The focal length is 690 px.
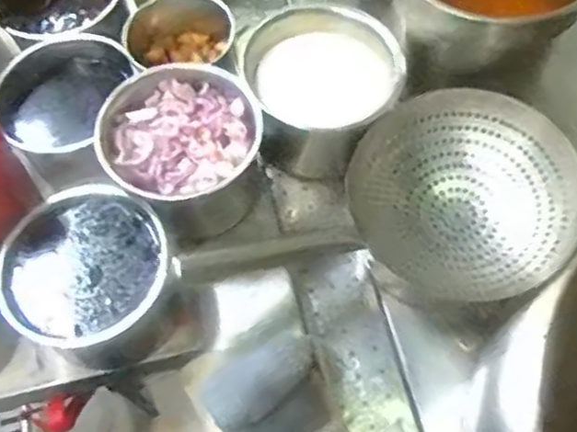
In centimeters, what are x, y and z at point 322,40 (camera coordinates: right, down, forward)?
(4.0, -20.3, 79.7)

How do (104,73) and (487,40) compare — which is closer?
(487,40)

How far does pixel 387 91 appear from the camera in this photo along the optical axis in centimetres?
74.6

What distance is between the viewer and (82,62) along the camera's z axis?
2.689ft

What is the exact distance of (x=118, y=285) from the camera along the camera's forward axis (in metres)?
0.66

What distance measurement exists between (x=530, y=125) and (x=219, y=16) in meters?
0.40

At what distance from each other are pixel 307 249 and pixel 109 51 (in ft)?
1.17

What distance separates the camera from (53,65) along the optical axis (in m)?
0.82

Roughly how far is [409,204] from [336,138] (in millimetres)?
118

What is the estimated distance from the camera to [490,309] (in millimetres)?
732

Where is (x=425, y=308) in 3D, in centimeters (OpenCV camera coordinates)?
(15.2, 10.3, 75.9)

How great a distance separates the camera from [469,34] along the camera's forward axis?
0.72 m

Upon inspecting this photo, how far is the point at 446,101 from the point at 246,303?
32.0 cm

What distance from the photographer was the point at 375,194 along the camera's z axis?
777 millimetres

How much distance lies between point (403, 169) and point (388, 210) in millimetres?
51

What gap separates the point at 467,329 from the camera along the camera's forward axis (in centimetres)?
74.0

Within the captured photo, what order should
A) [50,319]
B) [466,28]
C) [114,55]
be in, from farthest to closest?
[114,55]
[466,28]
[50,319]

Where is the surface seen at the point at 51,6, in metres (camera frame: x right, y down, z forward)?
(-0.306, -0.271, 0.904)

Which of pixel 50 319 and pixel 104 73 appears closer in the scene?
pixel 50 319

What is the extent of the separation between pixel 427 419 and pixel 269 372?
0.25 m

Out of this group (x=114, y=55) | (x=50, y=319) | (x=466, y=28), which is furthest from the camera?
(x=114, y=55)

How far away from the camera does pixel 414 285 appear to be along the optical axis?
74.3cm

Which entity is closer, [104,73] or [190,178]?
[190,178]
